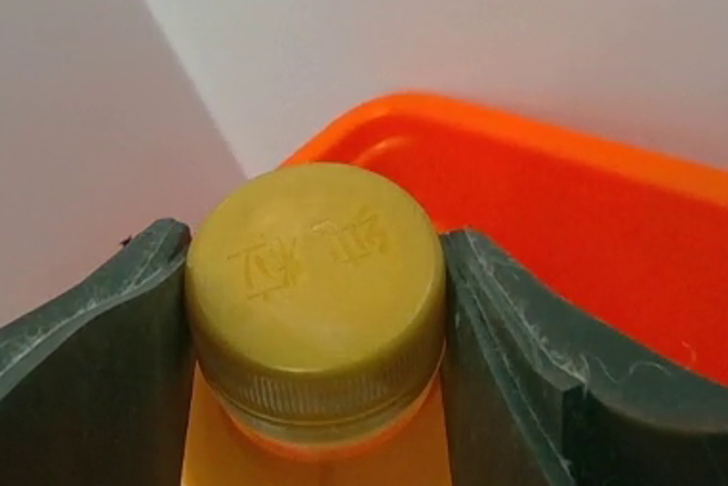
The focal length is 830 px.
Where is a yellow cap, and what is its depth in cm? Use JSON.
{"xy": [313, 254], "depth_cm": 12.2}
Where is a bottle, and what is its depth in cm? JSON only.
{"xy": [313, 460], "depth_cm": 12.6}
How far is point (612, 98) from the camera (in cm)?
38.5
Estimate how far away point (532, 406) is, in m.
0.082
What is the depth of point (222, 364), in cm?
11.7
